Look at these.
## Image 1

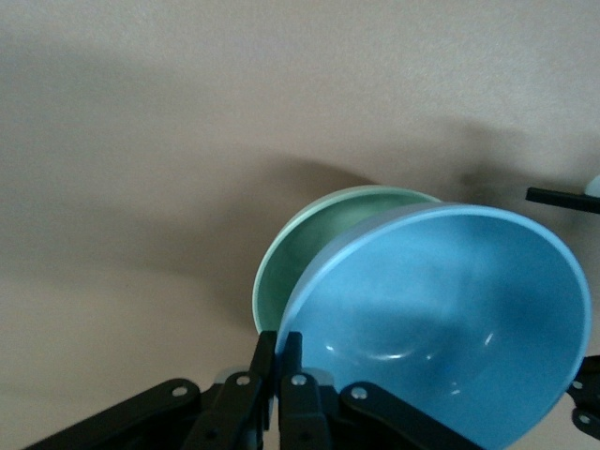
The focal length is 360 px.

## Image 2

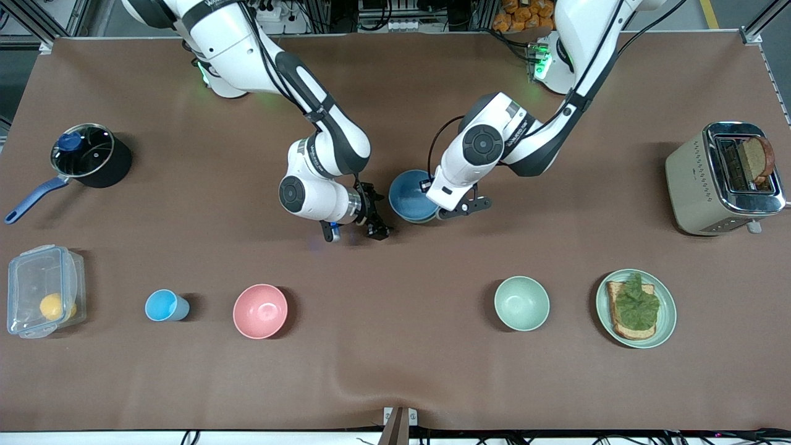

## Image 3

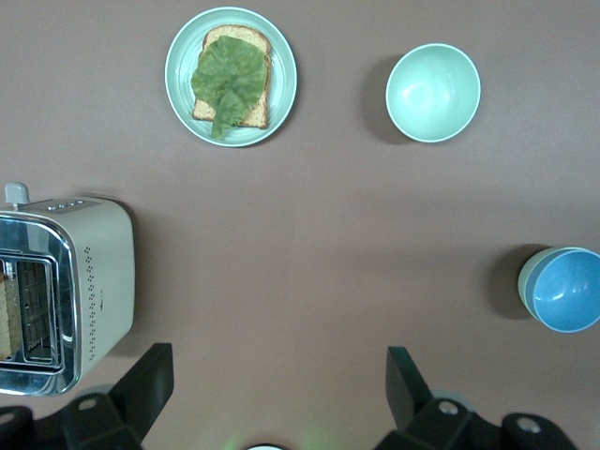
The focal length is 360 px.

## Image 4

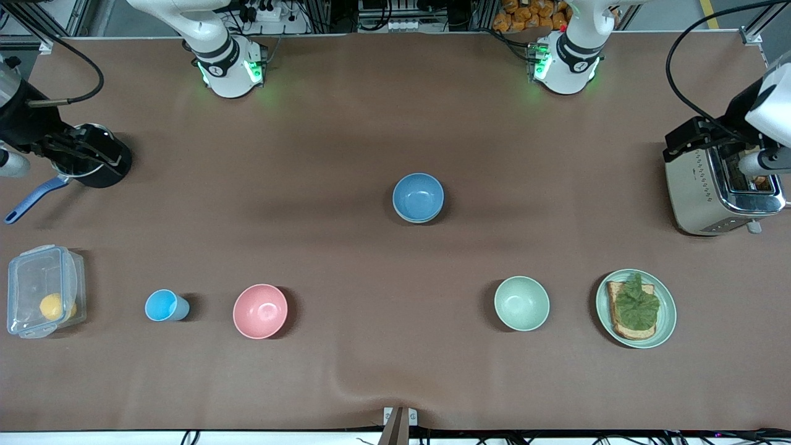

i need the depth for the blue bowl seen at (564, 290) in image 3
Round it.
Close to 60 centimetres.
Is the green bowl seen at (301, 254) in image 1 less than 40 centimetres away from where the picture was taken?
Yes
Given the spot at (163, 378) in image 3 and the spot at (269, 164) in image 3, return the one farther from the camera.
The spot at (269, 164) in image 3 is more distant.
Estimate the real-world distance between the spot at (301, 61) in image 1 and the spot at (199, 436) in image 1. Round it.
Roughly 19 centimetres.
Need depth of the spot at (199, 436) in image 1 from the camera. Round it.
Estimated at 9 centimetres.
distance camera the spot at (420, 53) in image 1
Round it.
21 centimetres.
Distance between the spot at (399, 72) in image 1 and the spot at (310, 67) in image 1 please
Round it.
About 5 centimetres apart.
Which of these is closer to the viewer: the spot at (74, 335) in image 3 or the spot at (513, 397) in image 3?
The spot at (74, 335) in image 3 is nearer.
